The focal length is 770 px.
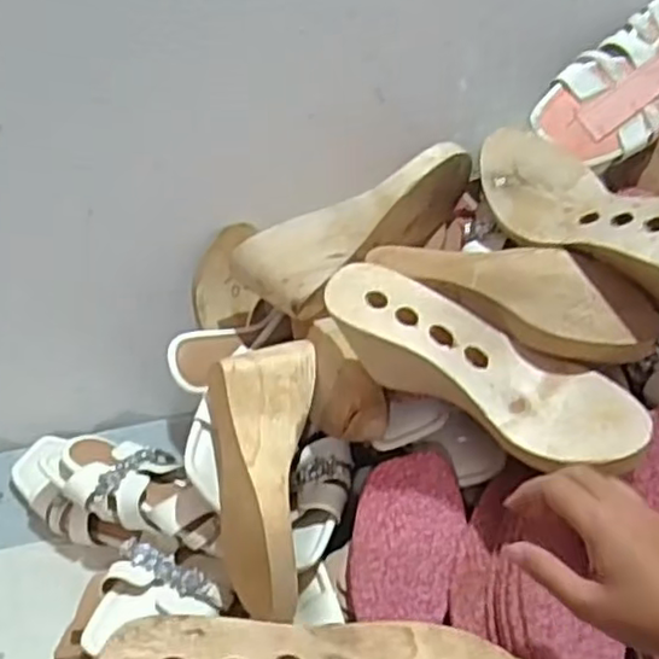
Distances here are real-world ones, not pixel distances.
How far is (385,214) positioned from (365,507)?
9.37 inches

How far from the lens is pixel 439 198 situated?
676 millimetres

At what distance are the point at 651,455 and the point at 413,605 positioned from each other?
19.8cm

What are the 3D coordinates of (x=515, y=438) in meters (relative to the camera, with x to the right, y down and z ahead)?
(0.124, 0.073, 0.511)

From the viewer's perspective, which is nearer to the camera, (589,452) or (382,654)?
(382,654)

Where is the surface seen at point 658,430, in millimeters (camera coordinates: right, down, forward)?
(229, 70, 536)

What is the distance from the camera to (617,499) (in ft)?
1.326

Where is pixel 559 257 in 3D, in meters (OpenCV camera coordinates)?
(0.169, -0.053, 0.566)

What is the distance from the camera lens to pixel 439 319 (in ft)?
1.793

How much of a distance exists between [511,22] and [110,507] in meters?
0.553

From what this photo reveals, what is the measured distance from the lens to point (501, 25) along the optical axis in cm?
68.8

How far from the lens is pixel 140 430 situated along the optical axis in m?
0.827

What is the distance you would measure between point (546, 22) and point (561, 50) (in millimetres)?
29

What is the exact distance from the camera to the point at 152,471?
68.0cm

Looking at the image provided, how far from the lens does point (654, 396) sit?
1.831 ft

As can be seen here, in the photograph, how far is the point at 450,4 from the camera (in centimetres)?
66.6

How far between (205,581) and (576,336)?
36.0cm

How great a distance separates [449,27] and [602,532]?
473 millimetres

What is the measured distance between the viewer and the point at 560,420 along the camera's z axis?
0.516 m

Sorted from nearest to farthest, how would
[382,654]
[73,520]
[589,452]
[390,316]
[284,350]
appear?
1. [382,654]
2. [589,452]
3. [390,316]
4. [284,350]
5. [73,520]

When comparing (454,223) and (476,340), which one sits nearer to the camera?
(476,340)

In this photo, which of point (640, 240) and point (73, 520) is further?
point (73, 520)

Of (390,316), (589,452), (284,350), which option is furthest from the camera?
(284,350)
